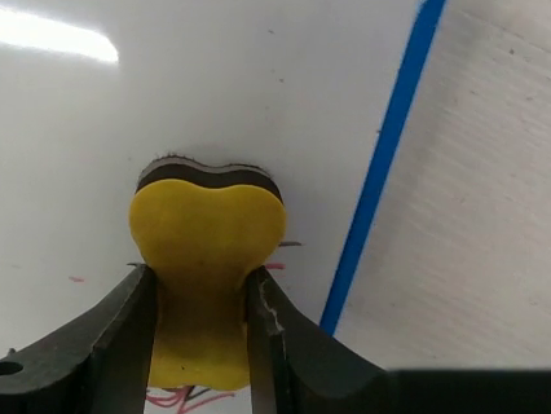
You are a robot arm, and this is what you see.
<question>If you measured straight from the spot at pixel (x=168, y=318) to the spot at pixel (x=541, y=39) with a ruler, what would you get? (Unit: meters) Just the number.</question>
<answer>0.123</answer>
<question>Estimate how far from the lens the spot at pixel (x=358, y=53) is. (Unit: meters) Just the number.</question>
<answer>0.146</answer>
<question>Less than 0.07 metres from the camera: is that where the spot at pixel (x=470, y=228) is?</question>
<answer>no</answer>
<question>Distance of the spot at pixel (x=373, y=17) from the lens? (Unit: meters) Just the number.</question>
<answer>0.142</answer>
